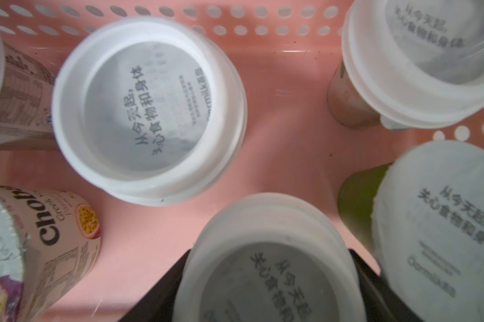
gripper-frame vertical shift to the Chobani cup located at (46, 234) - 0.009 meters up
the Chobani cup located at (46, 234) distance from viewpoint - 0.096 meters
the yogurt jar located at (150, 105) from gripper fingertips - 0.085 meters
sideways move to the Chobani cup located at (46, 234) - 0.111 meters to the left
